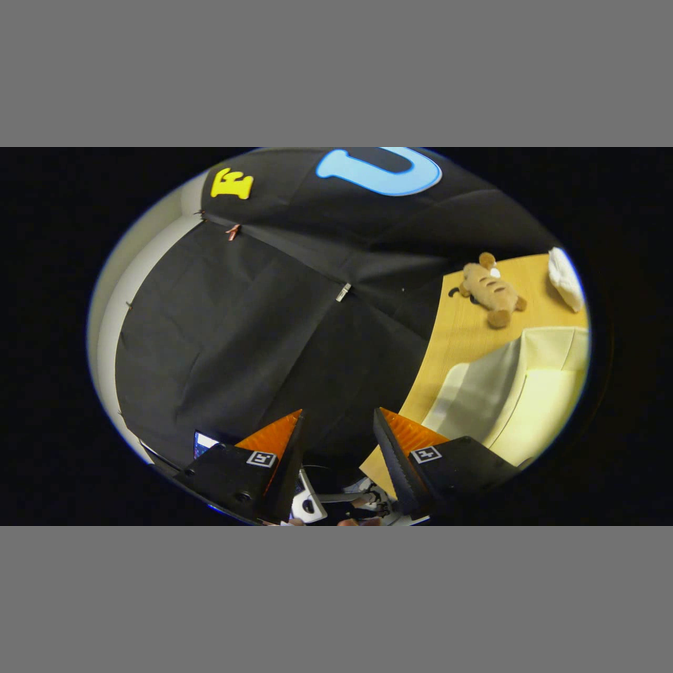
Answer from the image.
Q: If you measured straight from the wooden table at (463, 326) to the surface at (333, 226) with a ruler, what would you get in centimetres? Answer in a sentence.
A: That's roughly 63 centimeters.
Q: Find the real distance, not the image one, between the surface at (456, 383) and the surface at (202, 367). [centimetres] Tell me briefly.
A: ~92 centimeters
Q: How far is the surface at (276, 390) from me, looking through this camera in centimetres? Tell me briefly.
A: About 67 centimeters from the camera.
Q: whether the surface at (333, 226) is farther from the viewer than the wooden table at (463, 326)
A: yes
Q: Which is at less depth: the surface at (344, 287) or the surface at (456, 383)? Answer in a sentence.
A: It looks like the surface at (456, 383) is nearer.
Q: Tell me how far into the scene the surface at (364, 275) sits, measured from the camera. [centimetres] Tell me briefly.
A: 74 centimeters from the camera.
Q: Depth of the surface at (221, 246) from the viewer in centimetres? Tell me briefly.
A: About 61 centimeters from the camera.
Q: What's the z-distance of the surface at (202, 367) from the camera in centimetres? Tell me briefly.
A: Maybe 56 centimeters.
